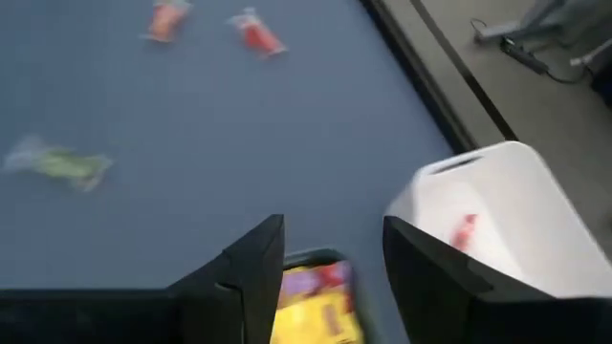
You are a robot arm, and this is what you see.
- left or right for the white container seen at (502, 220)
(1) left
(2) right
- 2
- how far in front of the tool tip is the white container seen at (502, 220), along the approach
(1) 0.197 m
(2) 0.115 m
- 1
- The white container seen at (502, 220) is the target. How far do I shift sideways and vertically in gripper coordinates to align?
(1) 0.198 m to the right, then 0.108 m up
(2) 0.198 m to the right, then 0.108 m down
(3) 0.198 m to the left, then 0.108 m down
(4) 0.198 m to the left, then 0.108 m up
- 2
